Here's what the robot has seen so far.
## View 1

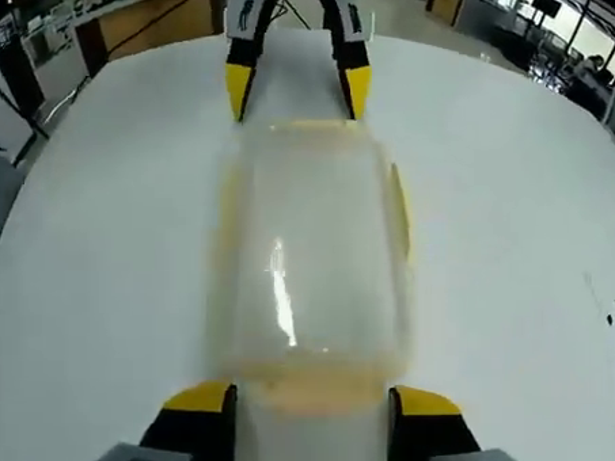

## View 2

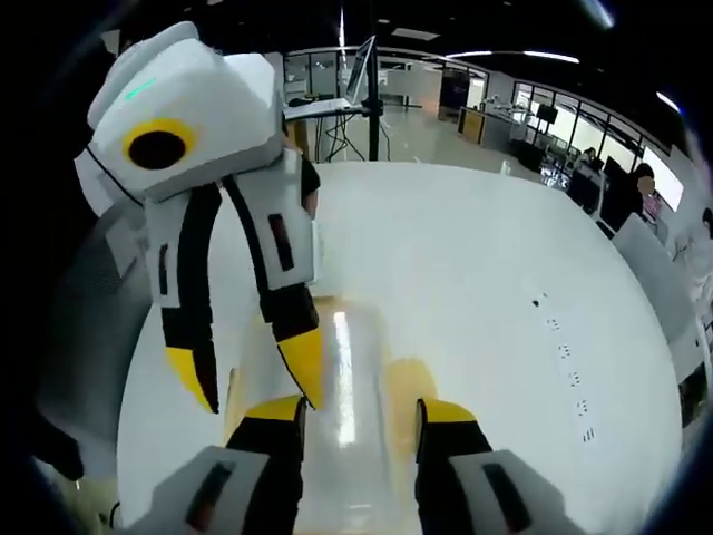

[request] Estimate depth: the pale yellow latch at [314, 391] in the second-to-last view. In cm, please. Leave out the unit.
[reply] 12.4
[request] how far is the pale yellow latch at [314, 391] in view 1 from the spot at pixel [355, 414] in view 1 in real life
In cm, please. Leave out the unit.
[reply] 2.4
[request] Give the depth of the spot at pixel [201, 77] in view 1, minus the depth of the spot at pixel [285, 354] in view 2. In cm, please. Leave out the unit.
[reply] 17.7
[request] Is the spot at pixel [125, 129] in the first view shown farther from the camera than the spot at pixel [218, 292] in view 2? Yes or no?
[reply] no
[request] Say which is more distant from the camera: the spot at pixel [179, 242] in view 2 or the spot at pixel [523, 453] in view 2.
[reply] spot at pixel [523, 453] in view 2
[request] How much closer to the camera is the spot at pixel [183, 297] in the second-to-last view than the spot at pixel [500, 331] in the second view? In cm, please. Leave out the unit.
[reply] 9.8
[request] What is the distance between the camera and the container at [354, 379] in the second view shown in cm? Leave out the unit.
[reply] 21.5
